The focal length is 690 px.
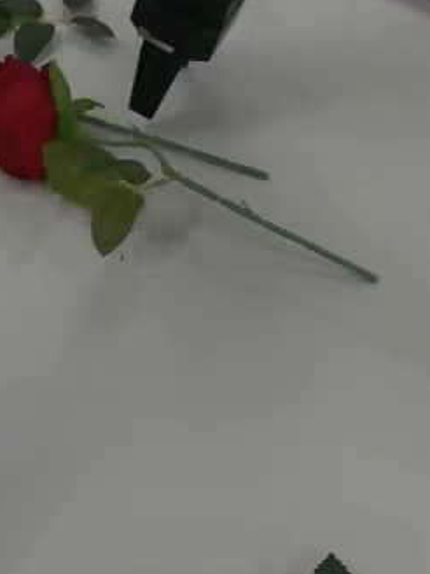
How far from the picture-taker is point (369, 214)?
0.546 metres

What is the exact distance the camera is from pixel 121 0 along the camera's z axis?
66.0 centimetres

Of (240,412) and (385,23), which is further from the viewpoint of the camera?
(385,23)

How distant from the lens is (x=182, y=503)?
0.380 m

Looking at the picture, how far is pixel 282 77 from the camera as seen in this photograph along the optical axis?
633 mm

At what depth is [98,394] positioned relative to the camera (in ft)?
1.351

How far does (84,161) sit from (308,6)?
14.06 inches

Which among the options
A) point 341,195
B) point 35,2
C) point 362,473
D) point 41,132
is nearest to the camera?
point 362,473

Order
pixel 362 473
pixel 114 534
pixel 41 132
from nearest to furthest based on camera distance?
pixel 114 534, pixel 362 473, pixel 41 132

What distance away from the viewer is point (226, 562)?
0.364 meters

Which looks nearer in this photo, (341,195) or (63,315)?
(63,315)

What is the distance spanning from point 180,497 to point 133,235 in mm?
194

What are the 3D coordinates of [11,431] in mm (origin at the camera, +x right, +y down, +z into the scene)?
(-117, 83, 389)

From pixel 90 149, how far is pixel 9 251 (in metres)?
0.091

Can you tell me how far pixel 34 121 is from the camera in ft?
1.551

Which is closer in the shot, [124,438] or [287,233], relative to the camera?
[124,438]

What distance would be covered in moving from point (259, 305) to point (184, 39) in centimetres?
19.2

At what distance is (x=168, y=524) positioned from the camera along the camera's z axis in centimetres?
37.1

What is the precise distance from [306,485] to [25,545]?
0.162m

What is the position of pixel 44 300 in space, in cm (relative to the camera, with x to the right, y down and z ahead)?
(-11.1, 0.9, 44.5)

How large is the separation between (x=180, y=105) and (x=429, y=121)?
0.227 metres

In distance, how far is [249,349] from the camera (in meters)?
0.450

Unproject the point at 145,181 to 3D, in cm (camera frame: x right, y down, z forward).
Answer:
(-5.1, -7.7, 51.1)
